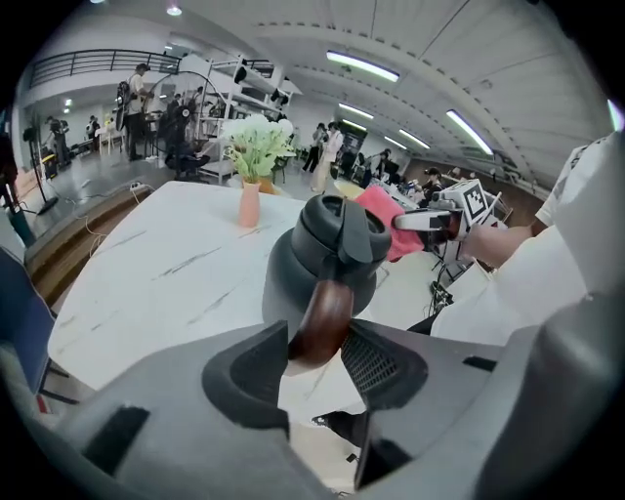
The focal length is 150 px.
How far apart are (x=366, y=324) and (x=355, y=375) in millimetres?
35

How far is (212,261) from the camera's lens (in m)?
0.29

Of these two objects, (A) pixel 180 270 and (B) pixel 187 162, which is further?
(B) pixel 187 162

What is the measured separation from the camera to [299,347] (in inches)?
3.17

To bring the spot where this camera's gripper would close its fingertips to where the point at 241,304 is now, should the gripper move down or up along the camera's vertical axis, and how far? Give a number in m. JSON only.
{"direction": "down", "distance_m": 0.051}

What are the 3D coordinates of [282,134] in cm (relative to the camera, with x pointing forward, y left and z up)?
(29.9, 7.1, 27.3)

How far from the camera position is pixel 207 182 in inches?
77.23

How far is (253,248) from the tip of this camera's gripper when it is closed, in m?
0.30

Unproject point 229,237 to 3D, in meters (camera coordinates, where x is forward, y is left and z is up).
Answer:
(0.356, 0.215, 0.026)

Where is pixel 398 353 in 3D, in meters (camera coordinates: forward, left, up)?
(0.057, -0.043, -0.052)

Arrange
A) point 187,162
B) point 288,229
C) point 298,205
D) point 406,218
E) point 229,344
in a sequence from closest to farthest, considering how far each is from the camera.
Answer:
point 229,344 → point 406,218 → point 288,229 → point 298,205 → point 187,162

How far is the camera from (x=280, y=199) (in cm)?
61.3

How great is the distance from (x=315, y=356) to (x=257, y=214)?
400 mm

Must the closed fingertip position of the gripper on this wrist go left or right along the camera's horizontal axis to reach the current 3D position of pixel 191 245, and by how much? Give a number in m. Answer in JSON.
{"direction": "left", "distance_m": 0.293}

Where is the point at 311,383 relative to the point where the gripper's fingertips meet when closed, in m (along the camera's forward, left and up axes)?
(0.073, 0.010, -0.160)

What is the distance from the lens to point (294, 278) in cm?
13.2

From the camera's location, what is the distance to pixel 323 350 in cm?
7.8

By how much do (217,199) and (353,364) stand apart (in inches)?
23.07

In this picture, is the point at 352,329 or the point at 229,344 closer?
the point at 229,344

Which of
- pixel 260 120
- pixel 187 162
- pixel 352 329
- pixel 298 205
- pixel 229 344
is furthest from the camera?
pixel 187 162

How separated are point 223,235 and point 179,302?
0.20m

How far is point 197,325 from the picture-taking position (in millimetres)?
188

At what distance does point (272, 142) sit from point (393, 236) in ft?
1.12

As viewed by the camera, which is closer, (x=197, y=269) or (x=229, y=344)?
(x=229, y=344)

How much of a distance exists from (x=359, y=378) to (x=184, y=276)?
1.077ft

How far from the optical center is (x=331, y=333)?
7.7 centimetres

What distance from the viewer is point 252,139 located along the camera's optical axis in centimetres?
27.9
